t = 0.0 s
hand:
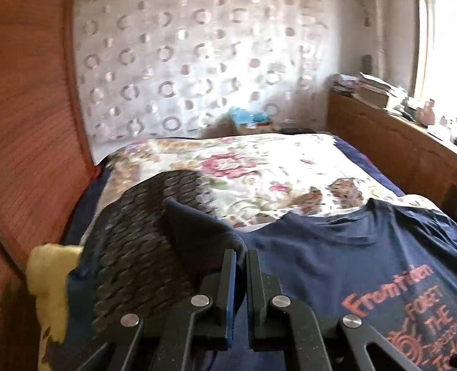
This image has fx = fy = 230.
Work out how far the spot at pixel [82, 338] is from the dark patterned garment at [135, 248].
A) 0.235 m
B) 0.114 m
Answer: B
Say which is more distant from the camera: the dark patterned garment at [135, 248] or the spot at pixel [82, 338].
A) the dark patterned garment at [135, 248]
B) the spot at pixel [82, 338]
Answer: A
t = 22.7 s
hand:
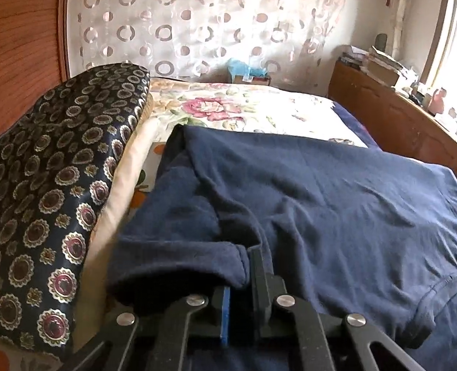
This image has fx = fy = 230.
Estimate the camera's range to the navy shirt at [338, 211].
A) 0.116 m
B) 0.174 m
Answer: B
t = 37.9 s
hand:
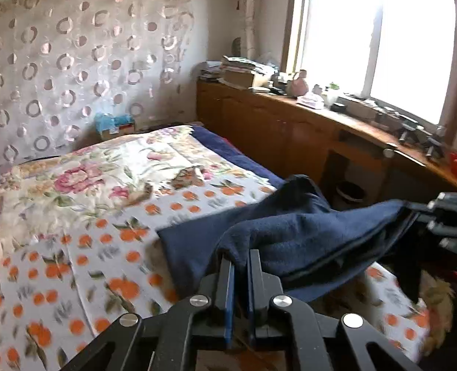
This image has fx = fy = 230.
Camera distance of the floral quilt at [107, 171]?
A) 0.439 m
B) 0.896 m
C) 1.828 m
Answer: B
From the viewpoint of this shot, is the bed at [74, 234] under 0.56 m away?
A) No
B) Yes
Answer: B
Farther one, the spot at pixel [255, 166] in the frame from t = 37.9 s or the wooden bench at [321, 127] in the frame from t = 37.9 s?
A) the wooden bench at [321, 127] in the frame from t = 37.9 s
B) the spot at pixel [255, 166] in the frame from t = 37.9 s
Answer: A
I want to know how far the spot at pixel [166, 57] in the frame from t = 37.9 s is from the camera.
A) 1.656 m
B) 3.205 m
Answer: A
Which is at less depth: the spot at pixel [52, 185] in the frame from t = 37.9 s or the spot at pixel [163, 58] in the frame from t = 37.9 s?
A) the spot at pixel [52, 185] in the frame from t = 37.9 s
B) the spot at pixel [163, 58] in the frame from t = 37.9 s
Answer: A
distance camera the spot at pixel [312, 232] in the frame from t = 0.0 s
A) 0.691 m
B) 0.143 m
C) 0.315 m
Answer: C
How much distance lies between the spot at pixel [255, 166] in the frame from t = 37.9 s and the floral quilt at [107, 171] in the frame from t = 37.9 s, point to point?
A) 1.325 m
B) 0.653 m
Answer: B
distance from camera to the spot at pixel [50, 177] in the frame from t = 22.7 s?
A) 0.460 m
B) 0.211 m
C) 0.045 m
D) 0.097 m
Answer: D
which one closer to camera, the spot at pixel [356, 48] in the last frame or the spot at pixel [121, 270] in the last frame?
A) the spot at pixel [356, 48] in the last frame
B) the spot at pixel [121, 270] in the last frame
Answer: B
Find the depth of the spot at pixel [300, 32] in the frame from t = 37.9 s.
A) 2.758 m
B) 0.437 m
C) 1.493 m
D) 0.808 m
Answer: C
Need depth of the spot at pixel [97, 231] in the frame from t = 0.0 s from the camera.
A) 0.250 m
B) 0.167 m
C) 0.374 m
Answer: A
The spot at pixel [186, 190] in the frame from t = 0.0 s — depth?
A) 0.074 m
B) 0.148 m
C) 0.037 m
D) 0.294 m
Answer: D
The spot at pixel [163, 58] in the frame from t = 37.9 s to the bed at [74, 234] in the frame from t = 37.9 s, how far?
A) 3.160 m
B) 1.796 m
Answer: B
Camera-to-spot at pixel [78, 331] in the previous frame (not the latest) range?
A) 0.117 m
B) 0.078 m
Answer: B
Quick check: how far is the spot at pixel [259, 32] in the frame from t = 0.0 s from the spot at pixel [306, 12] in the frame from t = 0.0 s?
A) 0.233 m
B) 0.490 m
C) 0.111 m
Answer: B
